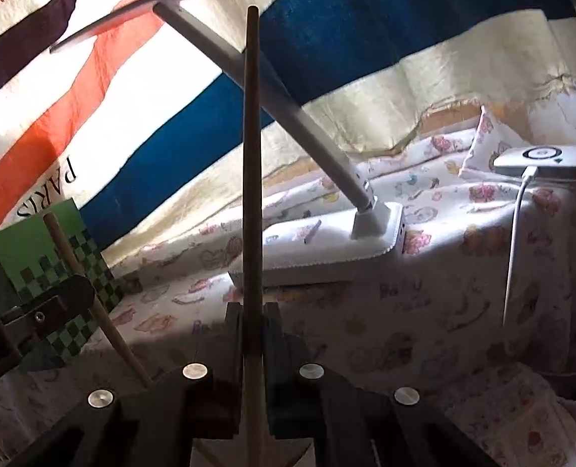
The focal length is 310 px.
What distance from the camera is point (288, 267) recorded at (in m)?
0.20

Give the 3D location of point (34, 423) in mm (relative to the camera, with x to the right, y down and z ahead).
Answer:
(-352, 281, 264)

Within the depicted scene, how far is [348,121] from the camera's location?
0.559ft

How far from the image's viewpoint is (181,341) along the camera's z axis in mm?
210

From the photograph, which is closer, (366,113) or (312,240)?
(366,113)

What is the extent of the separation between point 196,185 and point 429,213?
0.713ft

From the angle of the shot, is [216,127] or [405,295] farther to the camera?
[216,127]

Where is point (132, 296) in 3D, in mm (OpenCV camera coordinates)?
(-174, 72, 311)

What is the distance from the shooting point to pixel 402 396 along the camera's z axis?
71 mm

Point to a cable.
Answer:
[515,227]

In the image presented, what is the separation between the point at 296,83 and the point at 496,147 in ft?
0.74

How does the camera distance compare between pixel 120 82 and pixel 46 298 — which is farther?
pixel 120 82

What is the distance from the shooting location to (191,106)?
0.859ft

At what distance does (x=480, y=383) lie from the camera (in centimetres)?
21.1

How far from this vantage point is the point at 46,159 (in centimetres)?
29.8

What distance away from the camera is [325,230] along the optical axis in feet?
0.74

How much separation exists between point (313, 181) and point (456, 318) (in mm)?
186

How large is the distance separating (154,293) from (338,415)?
28.1 cm
